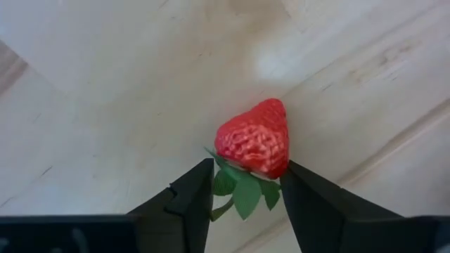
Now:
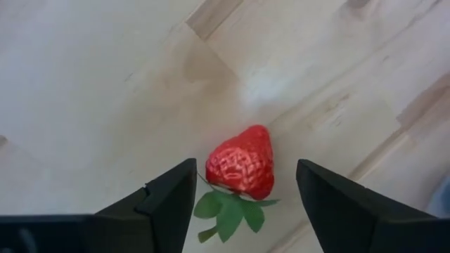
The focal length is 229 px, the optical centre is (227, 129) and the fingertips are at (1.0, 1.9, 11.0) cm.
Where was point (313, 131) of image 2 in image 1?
[360, 88]
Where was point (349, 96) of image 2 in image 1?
[410, 49]
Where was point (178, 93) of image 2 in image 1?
[220, 28]
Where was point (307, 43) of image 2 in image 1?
out of view
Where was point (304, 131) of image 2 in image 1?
[351, 86]
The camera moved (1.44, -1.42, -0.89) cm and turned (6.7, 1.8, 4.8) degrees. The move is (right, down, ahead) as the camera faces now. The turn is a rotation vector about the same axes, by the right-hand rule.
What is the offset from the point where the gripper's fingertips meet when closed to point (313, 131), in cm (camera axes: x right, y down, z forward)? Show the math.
Match in image 1: (360, 88)
Lens distortion: small
Corrected for the turn = (360, 88) rotated by (-6.7, -1.8, -4.8) degrees = (346, 105)
Shift in x = 346 − 313 = 33 px
Pixels from centre = 346 − 227 = 119 px
Depth = (focal length × move right − pixels from centre × move ahead) ÷ shift = (229 × 1.44 − 119 × (-0.89)) ÷ 33 = (329.76 − (-105.91)) ÷ 33 = 435.67 ÷ 33 = 13.2 cm
Right of the camera = (x − centre x) × depth ÷ focal length = (313 − 227) × 13.2 ÷ 229 = 5.0 cm
Down from the camera = (y − centre y) × depth ÷ focal length = (131 − 129) × 13.2 ÷ 229 = 0.1 cm
From the fingertips = (right, down, depth) − fingertips = (5.0, 0.1, 13.2) − (1.0, 1.9, 11.0) = (4.0, -1.8, 2.2) cm
Would the fingertips close on that exact spot? no
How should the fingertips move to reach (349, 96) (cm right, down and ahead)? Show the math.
Match in image 1: (410, 49)
Lens distortion: small
Corrected for the turn = (410, 49) rotated by (-6.7, -1.8, -4.8) degrees = (387, 66)
Shift in x = 387 − 349 = 38 px
Pixels from centre = 387 − 227 = 160 px
Depth = (focal length × move right − pixels from centre × move ahead) ÷ shift = (229 × 1.44 − 160 × (-0.89)) ÷ 38 = (329.76 − (-142.4)) ÷ 38 = 472.16 ÷ 38 = 12.4 cm
Right of the camera = (x − centre x) × depth ÷ focal length = (349 − 227) × 12.4 ÷ 229 = 6.6 cm
Down from the camera = (y − centre y) × depth ÷ focal length = (96 − 129) × 12.4 ÷ 229 = -1.8 cm
From the fingertips = (right, down, depth) − fingertips = (6.6, -1.8, 12.4) − (1.0, 1.9, 11.0) = (5.6, -3.7, 1.4) cm
Would the fingertips close on that exact spot? no
